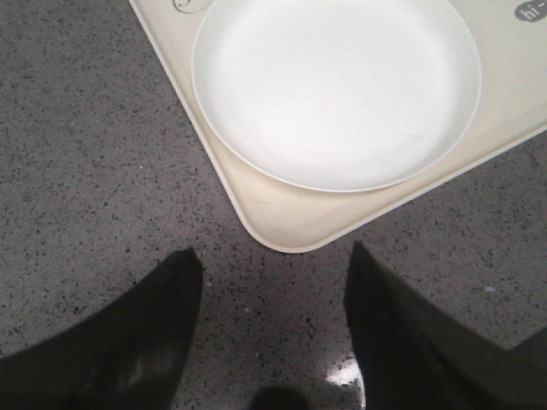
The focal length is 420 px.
- Out of the spot at <404, 320> and the spot at <115, 76>, which is closer in?
- The spot at <404, 320>.
- From the camera, how far is the spot at <359, 155>? [centimetres] Round it. Spell it out.
- Twenty-seven centimetres.
- Give me the range from the camera to the spot at <150, 163>. [centimetres] Round it. Spell it out.
- Twenty-seven centimetres.
- How far is the spot at <404, 320> from the spot at <120, 260>? [centimetres] Round it. Spell it out.
- Twenty centimetres.
- Depth to the spot at <498, 174>, please. [centimetres] Round it. Spell it out.
- Twenty-six centimetres.
